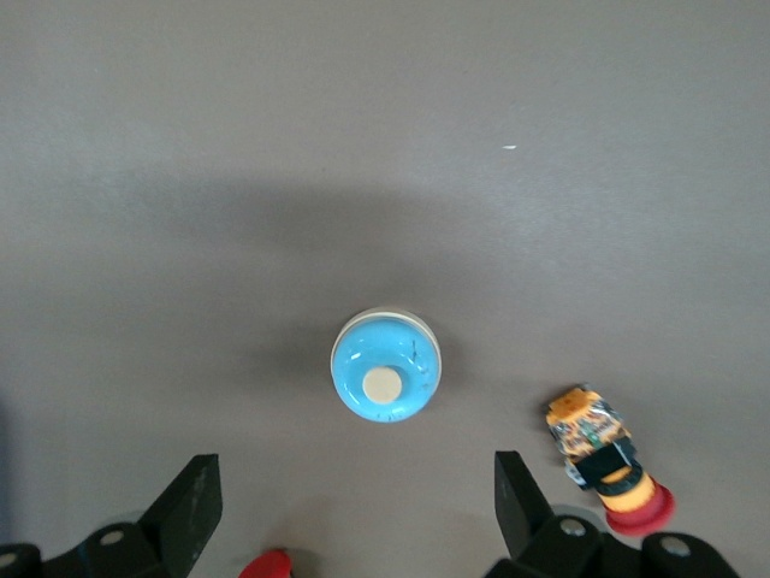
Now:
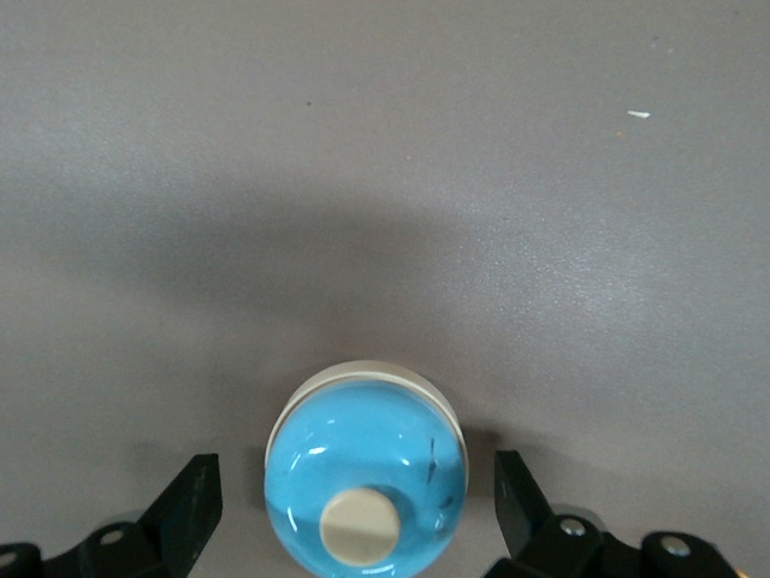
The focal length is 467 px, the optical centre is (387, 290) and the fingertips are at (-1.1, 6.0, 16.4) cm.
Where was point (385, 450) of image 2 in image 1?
[390, 349]
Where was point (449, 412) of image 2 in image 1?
[427, 330]
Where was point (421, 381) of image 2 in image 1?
[410, 314]
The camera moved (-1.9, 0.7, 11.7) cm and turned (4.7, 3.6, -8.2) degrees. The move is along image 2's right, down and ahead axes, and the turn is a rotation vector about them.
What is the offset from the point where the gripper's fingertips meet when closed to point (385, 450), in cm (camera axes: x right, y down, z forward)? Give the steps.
Match in image 1: (390, 349)
Lens distortion: small
With the camera's turn undone = (390, 349) rotated by (-4.7, -3.6, 8.2) degrees = (349, 386)
Parallax in y = 386 - 450 = -64 px
Pixels from centre = 386 - 290 = 96 px
Depth = (focal length * move down - pixels from centre * move ahead) / parallax = (467 * 0.7 - 96 * 11.7) / (-64) = (326.9 - 1123.2) / (-64) = -796.3 / (-64) = 12.4 cm
Right of the camera = (x - centre x) * depth / focal length = (385 - 387) * 12.4 / 467 = -0.1 cm
Down from the camera = (y - centre y) * depth / focal length = (450 - 290) * 12.4 / 467 = 4.2 cm
Offset = (right, down, depth) - fingertips = (-0.1, 4.2, 12.4) - (-1.1, 6.0, 16.4) = (1.0, -1.8, -4.0) cm
Between the fingers? no
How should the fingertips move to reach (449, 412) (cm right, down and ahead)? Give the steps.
Match in image 1: (427, 330)
Lens distortion: small
With the camera's turn undone = (427, 330) rotated by (-4.7, -3.6, 8.2) degrees = (389, 372)
Parallax in x = 389 - 449 = -60 px
Pixels from centre = 389 - 387 = 2 px
Depth = (focal length * move right - pixels from centre * move ahead) / parallax = (467 * (-1.9) - 2 * 11.7) / (-60) = (-887.3 - 23.4) / (-60) = -910.7 / (-60) = 15.2 cm
Right of the camera = (x - centre x) * depth / focal length = (449 - 387) * 15.2 / 467 = 2.0 cm
Down from the camera = (y - centre y) * depth / focal length = (412 - 290) * 15.2 / 467 = 4.0 cm
Offset = (right, down, depth) - fingertips = (2.0, 4.0, 15.2) - (-1.1, 6.0, 16.4) = (3.1, -2.0, -1.2) cm
Between the fingers? no
